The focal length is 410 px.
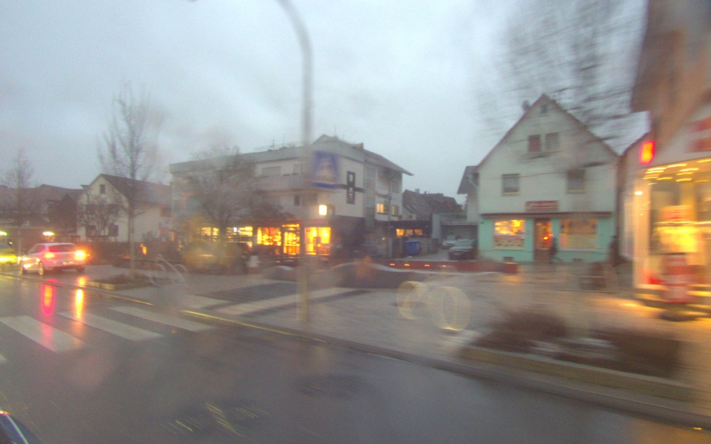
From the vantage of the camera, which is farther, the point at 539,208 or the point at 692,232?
the point at 539,208

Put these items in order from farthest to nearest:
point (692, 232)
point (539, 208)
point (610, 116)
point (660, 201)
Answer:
point (539, 208) → point (660, 201) → point (692, 232) → point (610, 116)

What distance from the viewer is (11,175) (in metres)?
22.6

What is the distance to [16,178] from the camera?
74.8 ft

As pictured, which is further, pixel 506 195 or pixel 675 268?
pixel 506 195

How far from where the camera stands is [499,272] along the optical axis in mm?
20438

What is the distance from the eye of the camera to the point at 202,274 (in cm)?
1760

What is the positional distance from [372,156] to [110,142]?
35.0 feet

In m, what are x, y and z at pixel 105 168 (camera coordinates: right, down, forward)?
(-8.76, -1.82, 14.50)

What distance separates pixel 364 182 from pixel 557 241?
22106mm

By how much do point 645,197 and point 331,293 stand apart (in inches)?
308

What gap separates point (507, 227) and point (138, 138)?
23.3 meters

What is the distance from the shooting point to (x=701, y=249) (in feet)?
27.9

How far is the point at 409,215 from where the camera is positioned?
57470 millimetres

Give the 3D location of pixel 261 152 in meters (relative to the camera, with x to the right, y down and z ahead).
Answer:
(-9.45, -6.74, 41.55)

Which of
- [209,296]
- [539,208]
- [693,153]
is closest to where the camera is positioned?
[693,153]

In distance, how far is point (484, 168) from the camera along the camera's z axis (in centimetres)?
2948

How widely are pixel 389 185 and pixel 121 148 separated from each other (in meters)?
35.8

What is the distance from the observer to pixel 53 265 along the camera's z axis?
727 inches

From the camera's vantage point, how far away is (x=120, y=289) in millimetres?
12956

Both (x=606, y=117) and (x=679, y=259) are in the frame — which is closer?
(x=606, y=117)

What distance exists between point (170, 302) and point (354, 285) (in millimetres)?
4935

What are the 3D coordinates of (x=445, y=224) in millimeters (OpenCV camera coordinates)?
(11326, 259, 52287)
